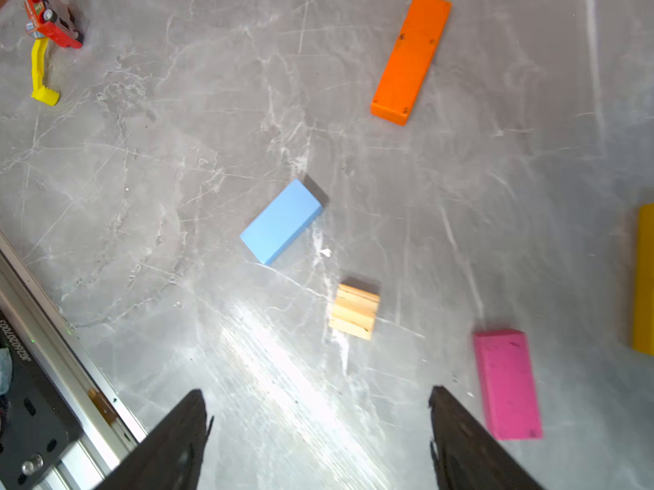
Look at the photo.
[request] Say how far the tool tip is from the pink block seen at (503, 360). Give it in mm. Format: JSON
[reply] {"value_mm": 150}
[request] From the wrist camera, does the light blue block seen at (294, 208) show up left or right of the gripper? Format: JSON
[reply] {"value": "left"}
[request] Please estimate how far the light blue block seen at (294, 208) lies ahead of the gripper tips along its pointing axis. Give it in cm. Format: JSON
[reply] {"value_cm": 13.8}
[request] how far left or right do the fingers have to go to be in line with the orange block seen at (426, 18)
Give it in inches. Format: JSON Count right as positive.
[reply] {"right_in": 3.0}
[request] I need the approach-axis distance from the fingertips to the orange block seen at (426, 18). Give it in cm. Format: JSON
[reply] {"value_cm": 19.7}
